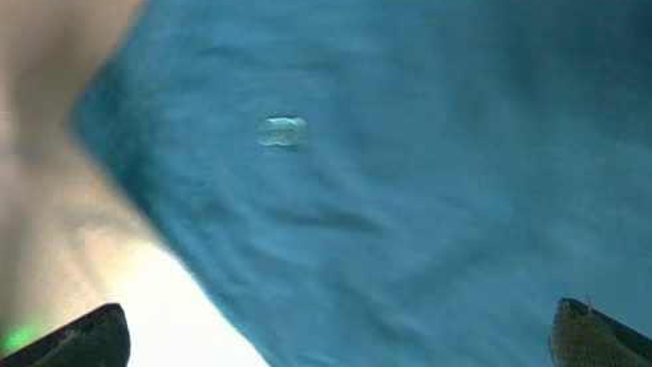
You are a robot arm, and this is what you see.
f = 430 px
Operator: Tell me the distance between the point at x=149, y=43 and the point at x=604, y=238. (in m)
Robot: 0.282
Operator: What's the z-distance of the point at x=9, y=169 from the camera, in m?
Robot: 0.322
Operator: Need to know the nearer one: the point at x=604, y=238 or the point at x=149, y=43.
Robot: point at x=604, y=238
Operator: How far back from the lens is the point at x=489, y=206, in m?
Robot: 0.224
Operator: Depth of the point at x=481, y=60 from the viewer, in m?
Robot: 0.215
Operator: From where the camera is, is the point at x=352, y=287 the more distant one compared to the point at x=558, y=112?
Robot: yes
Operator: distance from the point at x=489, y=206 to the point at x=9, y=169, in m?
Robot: 0.335
